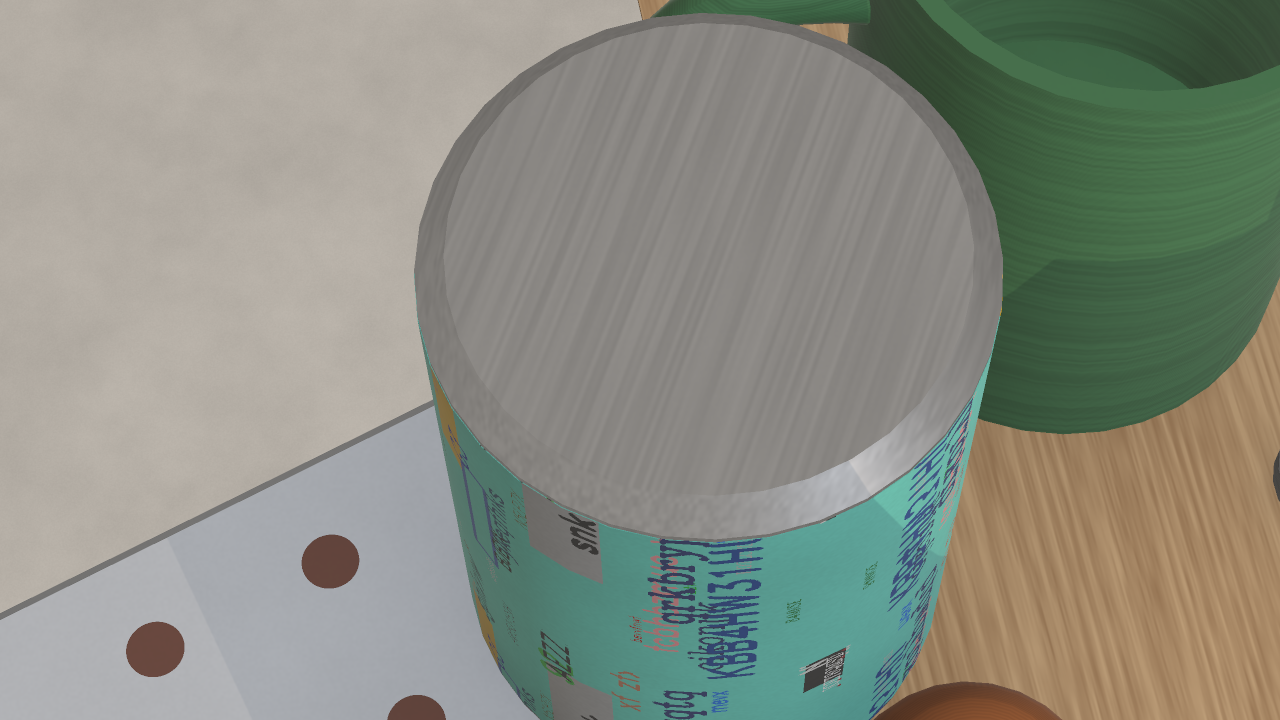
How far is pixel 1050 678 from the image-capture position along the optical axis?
44.9cm

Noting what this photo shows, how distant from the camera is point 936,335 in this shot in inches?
13.87

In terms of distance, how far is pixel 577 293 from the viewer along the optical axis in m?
0.355

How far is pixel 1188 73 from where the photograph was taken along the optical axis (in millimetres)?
485

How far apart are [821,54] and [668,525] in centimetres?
6.7

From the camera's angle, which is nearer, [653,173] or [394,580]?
[653,173]

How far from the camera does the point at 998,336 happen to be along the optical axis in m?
0.439

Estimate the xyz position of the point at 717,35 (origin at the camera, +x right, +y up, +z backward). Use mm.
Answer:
(10, 42, -371)

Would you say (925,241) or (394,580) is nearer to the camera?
(925,241)

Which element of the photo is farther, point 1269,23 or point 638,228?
point 1269,23

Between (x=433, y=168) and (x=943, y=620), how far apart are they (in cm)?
92.2

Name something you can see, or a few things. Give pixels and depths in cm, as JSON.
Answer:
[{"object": "can", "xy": [707, 369], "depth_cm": 35.1}]

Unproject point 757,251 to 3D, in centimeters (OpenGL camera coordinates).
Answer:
(1.5, 1.3, -35.8)

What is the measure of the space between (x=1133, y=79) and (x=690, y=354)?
16.5 centimetres

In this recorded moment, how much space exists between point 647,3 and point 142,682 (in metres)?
0.147

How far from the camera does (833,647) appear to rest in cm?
39.4

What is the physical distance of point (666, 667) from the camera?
0.390 metres

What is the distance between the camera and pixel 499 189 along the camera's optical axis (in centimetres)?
36.2
